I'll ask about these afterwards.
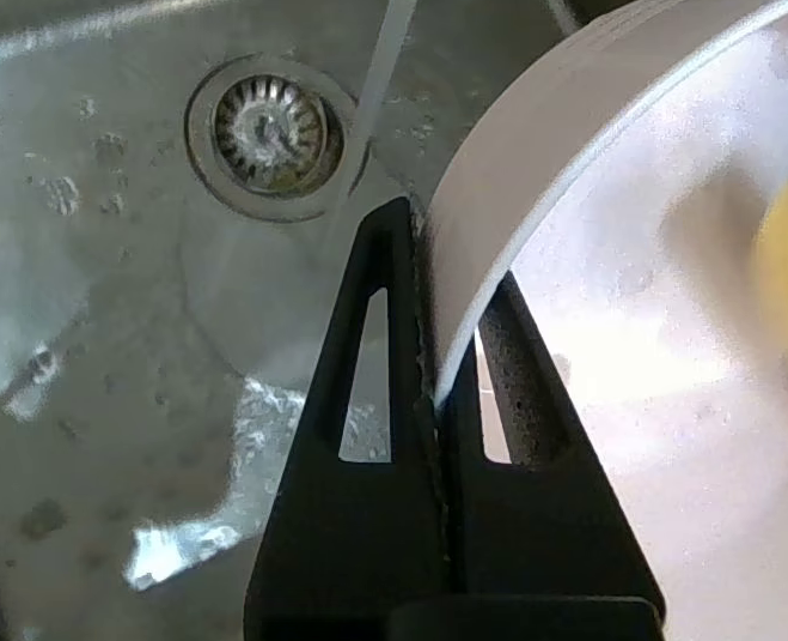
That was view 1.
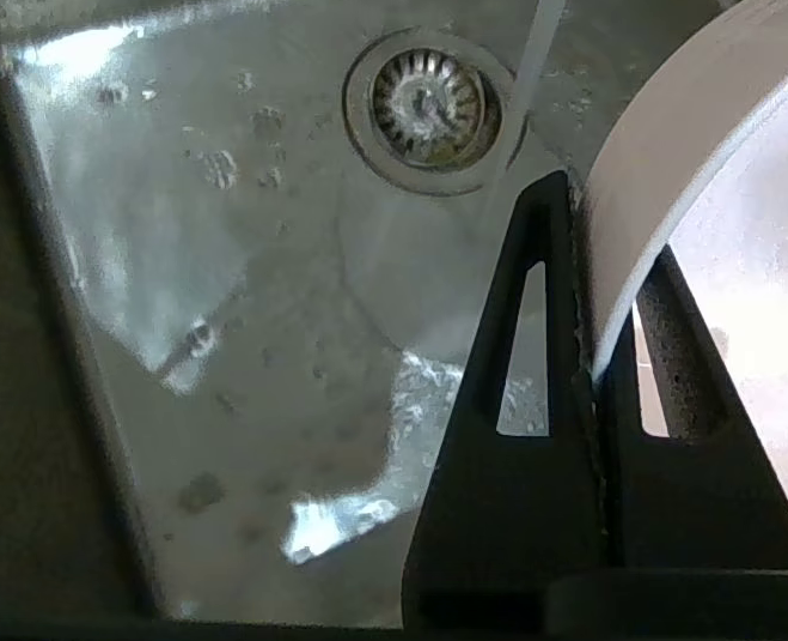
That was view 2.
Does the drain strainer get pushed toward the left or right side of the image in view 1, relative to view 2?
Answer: left
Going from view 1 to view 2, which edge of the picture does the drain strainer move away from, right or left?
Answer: left
